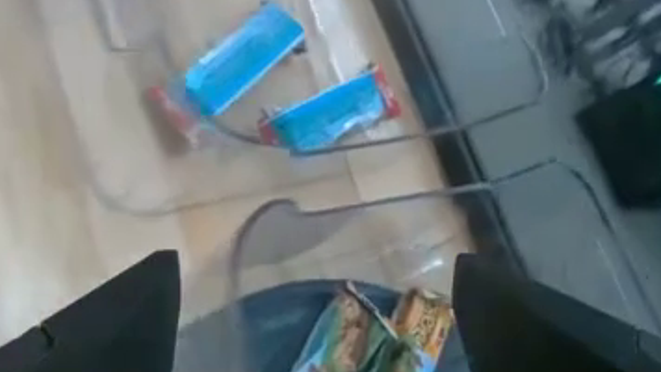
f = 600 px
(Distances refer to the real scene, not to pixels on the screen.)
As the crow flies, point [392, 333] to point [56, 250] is 18.2 cm.
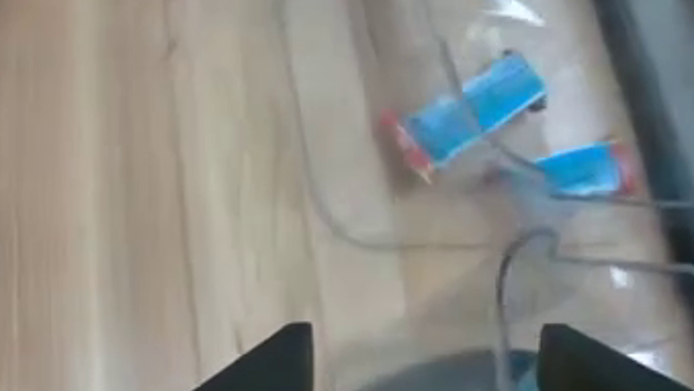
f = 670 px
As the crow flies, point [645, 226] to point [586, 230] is 6.2 cm.
